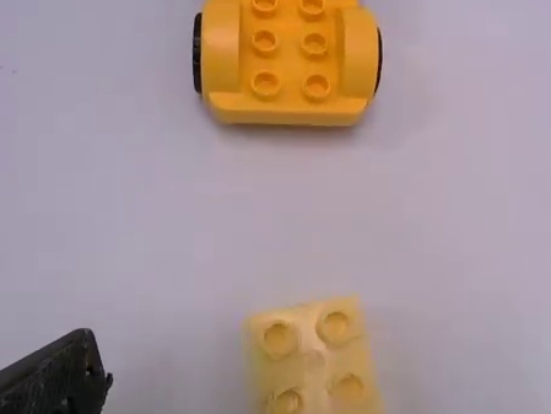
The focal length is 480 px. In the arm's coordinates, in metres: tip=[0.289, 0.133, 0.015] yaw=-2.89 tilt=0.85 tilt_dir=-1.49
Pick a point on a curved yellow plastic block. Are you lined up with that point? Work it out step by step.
Curved yellow plastic block: at (319, 409)
Where the gripper would land, going straight down: (310, 360)
Gap right in the picture ≈ 0.003 m
Gap up in the picture ≈ -0.012 m
Picture right, in the arm's axes = (cos(yaw), sin(yaw)) = (cos(-2.89), sin(-2.89)) = (-0.969, -0.249)
Picture up, in the arm's axes = (-sin(yaw), cos(yaw)) = (0.249, -0.969)
Move = gap right * picture right + gap up * picture up = 0.003 * (-0.969, -0.249) + (-0.012) * (0.249, -0.969) = (-0.006, 0.011) m
Target = tip + move = (0.289, 0.133) + (-0.006, 0.011) = (0.283, 0.144) m
Distance to move = sqrt((-0.006)^2 + 0.011^2) = 0.013 m
Lined up (within 0.02 m)? 0.013 < 0.02, so yes
